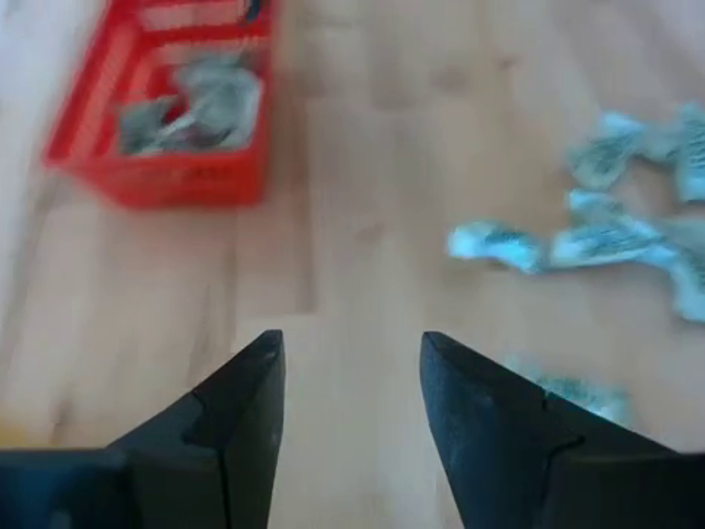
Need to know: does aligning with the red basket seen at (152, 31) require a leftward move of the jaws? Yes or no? Yes.
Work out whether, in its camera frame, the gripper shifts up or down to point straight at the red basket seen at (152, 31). up
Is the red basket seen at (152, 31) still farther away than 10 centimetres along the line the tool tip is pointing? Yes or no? Yes.
